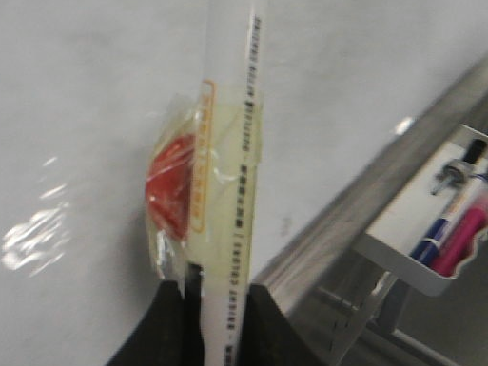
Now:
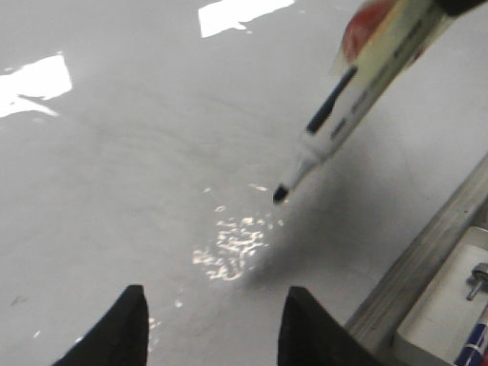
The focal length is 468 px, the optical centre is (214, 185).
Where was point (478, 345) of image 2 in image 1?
[437, 239]
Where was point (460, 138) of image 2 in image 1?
[475, 12]
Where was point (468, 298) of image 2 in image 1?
[432, 192]
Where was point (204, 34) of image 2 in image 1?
out of view
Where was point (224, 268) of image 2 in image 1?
hidden
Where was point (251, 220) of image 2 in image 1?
hidden
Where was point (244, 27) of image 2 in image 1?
out of view
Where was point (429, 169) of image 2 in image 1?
[437, 44]
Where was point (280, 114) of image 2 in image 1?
out of view
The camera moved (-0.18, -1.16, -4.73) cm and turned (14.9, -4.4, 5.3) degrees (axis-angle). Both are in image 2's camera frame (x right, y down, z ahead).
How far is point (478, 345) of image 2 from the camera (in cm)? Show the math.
Same point in image 1: (437, 239)
Lens distortion: small
With the camera's turn undone = (437, 239) rotated by (-14.9, 4.4, -5.3) degrees = (509, 349)
Disparity in x = 509 - 478 = 31 px
Pixels from centre = 509 - 214 = 295 px
Depth = (focal length * move right - pixels from centre * move ahead) / disparity = (468 * (-0.18) - 295 * (-4.73)) / 31 = (-84.24 - (-1395.35)) / 31 = 1311.11 / 31 = 42.3 cm
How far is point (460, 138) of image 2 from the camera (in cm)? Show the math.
Same point in image 1: (475, 12)
Lens distortion: small
With the camera's turn undone = (475, 12) rotated by (-14.9, 4.4, -5.3) degrees = (493, 112)
Disparity in x = 493 - 460 = 33 px
Pixels from centre = 493 - 214 = 279 px
Depth = (focal length * move right - pixels from centre * move ahead) / disparity = (468 * (-0.18) - 279 * (-4.73)) / 33 = (-84.24 - (-1319.67)) / 33 = 1235.43 / 33 = 37.4 cm
